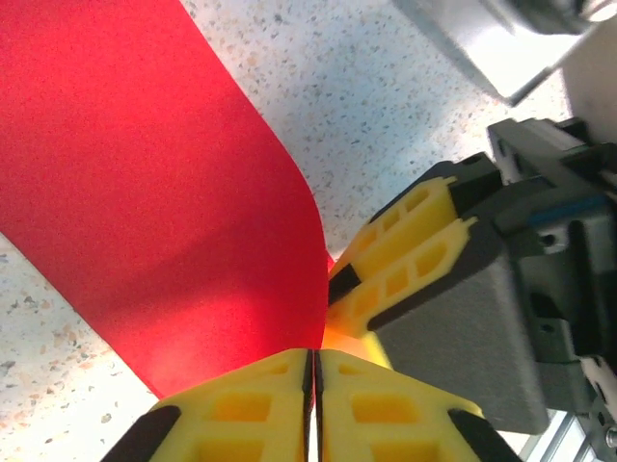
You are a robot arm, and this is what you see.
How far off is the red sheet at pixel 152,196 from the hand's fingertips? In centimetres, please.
Distance is 9.3 centimetres.
